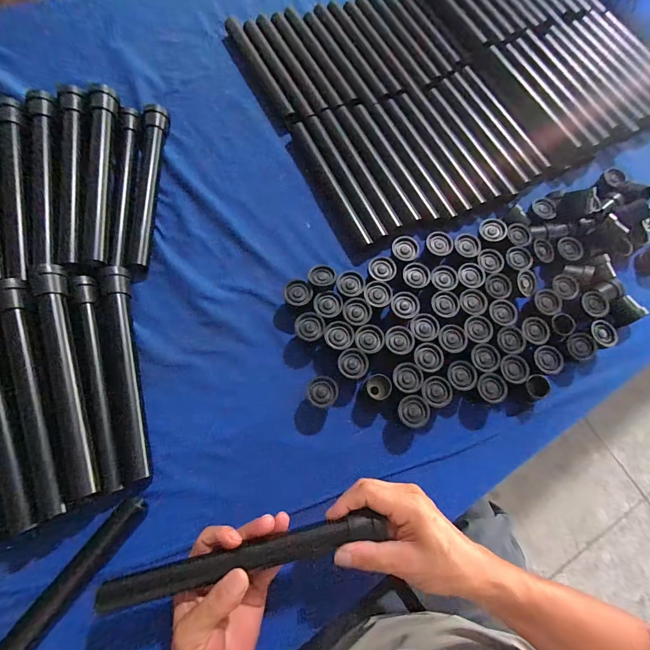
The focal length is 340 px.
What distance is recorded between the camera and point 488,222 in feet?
1.50

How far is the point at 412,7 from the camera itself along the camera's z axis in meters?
0.59

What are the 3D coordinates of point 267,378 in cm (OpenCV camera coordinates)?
(-6.8, 6.5, 40.5)

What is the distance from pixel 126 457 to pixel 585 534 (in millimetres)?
1275

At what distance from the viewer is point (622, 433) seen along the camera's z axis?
103.7cm

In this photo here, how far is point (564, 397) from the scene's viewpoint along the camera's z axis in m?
0.41

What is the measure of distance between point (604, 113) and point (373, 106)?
34.6cm

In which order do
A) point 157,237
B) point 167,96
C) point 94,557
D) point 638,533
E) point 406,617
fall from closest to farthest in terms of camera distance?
point 94,557, point 406,617, point 157,237, point 167,96, point 638,533

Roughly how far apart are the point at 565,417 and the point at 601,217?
26.7cm

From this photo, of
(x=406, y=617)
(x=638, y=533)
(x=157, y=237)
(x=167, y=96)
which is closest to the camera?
(x=406, y=617)

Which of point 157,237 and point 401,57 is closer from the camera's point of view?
point 157,237

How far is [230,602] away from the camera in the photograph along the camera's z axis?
0.27m

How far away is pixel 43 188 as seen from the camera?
0.42 meters

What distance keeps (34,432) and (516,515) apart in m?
1.16

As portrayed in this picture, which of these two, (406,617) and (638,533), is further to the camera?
(638,533)

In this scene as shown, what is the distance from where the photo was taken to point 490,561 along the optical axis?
287 millimetres

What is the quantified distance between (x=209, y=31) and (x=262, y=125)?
0.659ft

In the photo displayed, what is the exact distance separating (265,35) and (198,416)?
590 mm

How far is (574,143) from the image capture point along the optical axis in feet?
1.62

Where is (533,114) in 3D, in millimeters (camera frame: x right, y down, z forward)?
(318, -319, 519)

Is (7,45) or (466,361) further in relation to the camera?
(7,45)

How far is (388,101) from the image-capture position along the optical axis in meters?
0.53

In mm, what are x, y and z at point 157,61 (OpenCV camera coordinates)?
(-260, -409, 556)
